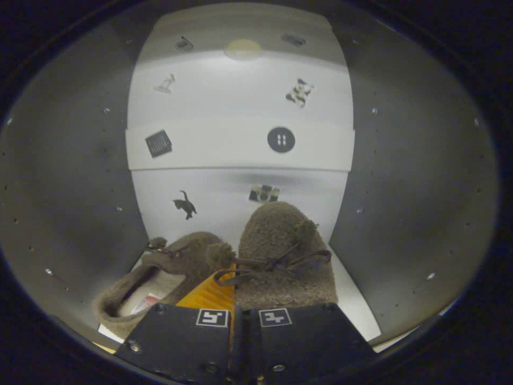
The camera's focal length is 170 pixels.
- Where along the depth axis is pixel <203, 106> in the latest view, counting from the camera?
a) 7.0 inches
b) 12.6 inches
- a
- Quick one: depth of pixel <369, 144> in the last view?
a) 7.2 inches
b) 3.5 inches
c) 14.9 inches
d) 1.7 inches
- a
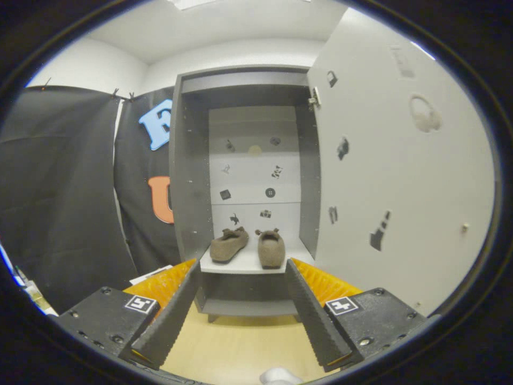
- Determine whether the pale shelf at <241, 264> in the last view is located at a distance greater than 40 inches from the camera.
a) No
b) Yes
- a
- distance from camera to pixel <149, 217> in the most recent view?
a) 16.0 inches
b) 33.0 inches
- b
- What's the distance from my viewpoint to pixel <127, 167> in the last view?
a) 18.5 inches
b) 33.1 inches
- b
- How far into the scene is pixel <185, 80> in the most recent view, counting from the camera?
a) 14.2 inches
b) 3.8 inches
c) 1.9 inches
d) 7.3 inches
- a
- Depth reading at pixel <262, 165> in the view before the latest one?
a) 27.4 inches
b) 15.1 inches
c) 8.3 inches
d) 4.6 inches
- c
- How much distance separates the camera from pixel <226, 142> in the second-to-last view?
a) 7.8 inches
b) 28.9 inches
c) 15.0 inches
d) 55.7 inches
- a
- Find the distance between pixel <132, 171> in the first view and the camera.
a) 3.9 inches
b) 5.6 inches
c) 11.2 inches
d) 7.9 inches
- d
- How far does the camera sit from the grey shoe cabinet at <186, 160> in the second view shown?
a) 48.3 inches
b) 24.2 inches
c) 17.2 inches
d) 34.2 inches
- c
